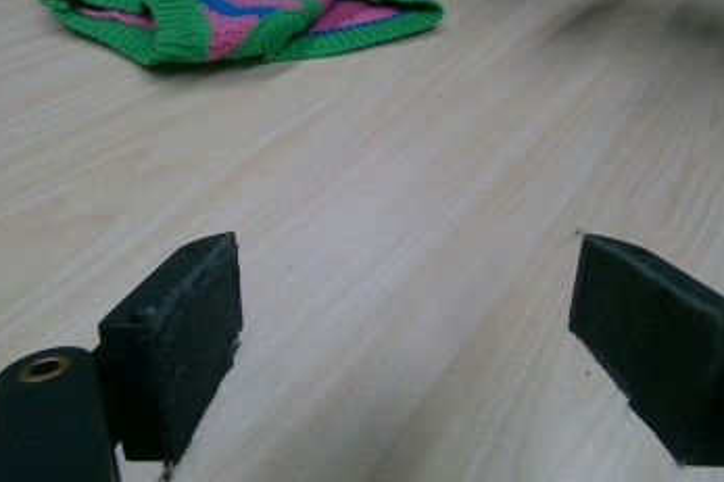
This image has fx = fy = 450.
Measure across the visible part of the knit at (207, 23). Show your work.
True size ~ 20.4 cm
Edges: (65, 23), (435, 23)
Size in pixels = 435 - 65 = 370 px
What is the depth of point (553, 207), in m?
0.20
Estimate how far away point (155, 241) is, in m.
0.17
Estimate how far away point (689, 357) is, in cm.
6.6
